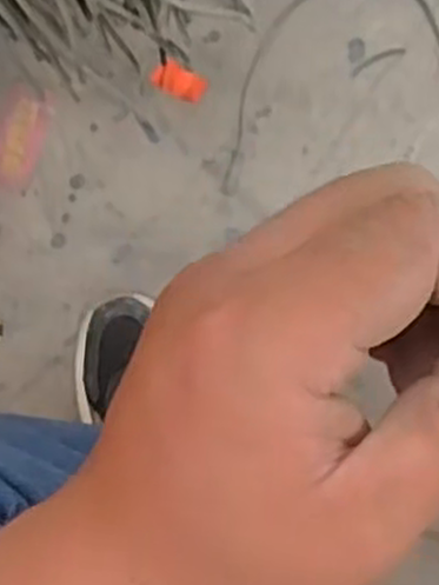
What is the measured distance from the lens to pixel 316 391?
0.17m

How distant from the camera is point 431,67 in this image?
30.43 inches

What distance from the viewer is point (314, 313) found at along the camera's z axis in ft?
0.54

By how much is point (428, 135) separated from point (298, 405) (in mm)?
644

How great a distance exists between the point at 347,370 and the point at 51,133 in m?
0.69

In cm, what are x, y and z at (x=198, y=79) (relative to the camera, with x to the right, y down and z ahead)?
(-1.7, -17.7, 79.2)

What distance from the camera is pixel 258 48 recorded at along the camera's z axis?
2.609ft

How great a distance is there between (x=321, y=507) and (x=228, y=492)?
0.061ft

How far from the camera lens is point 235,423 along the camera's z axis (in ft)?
0.54

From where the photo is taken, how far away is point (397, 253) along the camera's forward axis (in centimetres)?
16.6

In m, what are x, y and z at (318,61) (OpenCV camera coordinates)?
(0.083, -0.190, 0.786)

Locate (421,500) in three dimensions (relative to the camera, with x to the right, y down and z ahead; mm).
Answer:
(40, 41, 173)

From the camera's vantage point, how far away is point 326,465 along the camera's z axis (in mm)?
175

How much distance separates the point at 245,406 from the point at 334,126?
2.109 feet

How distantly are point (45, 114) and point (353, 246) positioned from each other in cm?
69.0

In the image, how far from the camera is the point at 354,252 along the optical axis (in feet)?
0.55

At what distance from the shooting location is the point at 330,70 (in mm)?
785

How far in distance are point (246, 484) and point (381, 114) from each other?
65.1cm
